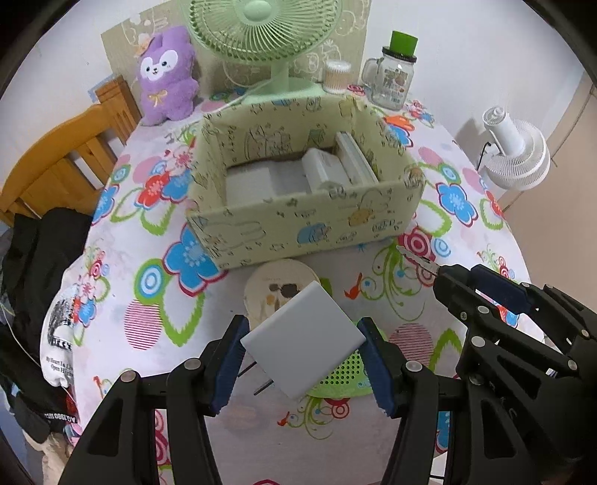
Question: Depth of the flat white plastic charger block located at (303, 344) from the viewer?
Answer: 9.5 centimeters or so.

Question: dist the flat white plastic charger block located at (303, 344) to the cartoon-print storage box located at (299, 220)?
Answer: approx 10.1 centimeters

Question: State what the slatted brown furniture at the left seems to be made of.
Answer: Wood

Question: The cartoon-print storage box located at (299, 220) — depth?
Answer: Its depth is about 17.1 centimeters.

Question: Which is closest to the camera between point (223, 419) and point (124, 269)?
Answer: Point (223, 419) is closest.

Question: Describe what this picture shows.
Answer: A black gripper holds a white square object above a table with a floral cover, where an open patterned box of white items sits near a green fan and a purple plush toy.

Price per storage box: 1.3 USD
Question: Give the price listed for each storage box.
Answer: 1.3 USD

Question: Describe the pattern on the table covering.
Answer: It has colorful flowers, circles and swirls on a pale background.

